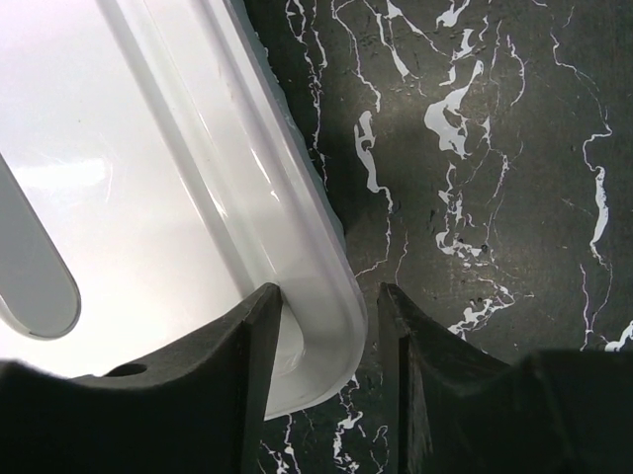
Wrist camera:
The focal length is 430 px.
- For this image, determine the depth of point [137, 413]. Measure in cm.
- 4.9 cm
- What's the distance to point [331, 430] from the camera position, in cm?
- 33.4 cm
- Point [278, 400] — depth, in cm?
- 15.4 cm
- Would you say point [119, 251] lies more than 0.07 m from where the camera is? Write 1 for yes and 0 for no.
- 1
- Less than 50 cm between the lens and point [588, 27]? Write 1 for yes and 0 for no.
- 1
